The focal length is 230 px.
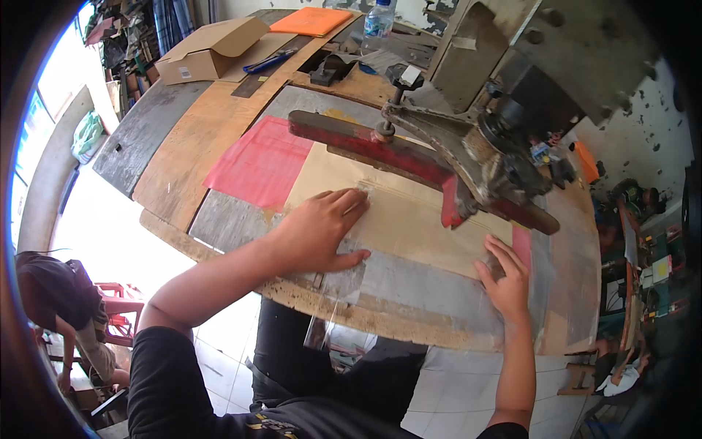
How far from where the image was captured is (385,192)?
386mm

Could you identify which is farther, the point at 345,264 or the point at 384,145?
the point at 345,264

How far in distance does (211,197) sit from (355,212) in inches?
9.96

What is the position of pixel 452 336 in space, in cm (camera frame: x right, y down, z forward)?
(16.2, 20.1, 31.8)

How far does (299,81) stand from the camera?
1.523 feet

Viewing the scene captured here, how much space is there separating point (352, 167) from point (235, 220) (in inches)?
8.62

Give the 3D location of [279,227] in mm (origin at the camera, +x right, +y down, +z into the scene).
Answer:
(-99, 13, 278)

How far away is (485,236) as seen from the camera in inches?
15.31

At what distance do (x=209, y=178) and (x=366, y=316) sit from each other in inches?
14.17

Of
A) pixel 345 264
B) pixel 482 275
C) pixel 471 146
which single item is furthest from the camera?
pixel 482 275

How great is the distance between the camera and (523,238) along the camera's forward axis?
0.41m

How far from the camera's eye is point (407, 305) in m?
0.32

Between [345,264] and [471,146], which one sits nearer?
[471,146]

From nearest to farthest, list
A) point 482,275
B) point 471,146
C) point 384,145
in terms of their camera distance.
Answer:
point 471,146
point 384,145
point 482,275

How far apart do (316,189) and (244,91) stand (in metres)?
0.33

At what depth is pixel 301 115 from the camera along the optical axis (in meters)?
0.27

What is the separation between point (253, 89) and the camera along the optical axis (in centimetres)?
43.1

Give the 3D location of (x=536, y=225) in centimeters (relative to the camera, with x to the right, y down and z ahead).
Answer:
(31.4, 1.3, 30.1)

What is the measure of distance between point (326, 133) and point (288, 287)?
222mm

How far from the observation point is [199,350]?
88.0cm

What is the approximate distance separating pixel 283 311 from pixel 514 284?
46.3cm

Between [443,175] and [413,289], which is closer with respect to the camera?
[443,175]

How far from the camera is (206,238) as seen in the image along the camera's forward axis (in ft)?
1.00
